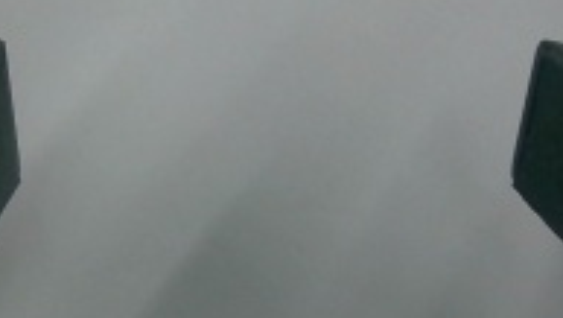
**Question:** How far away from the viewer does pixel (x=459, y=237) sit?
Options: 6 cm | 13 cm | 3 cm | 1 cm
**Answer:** 13 cm

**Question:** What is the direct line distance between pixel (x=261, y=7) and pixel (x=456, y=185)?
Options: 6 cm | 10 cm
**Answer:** 6 cm

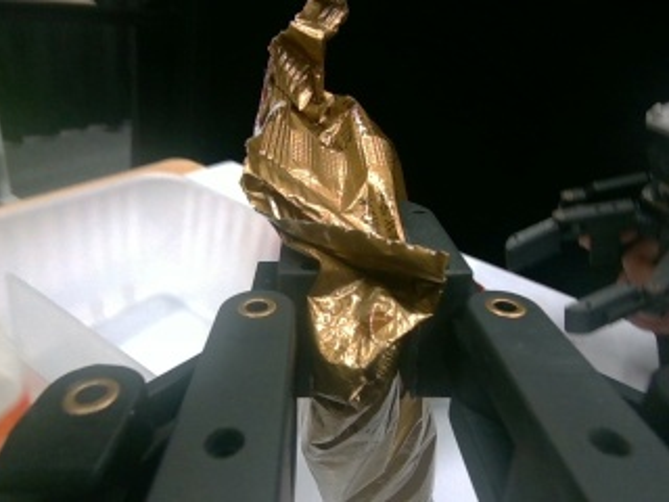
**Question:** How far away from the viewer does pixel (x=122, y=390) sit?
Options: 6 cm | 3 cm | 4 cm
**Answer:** 6 cm

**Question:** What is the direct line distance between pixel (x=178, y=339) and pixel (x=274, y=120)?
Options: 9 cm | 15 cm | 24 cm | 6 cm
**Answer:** 24 cm

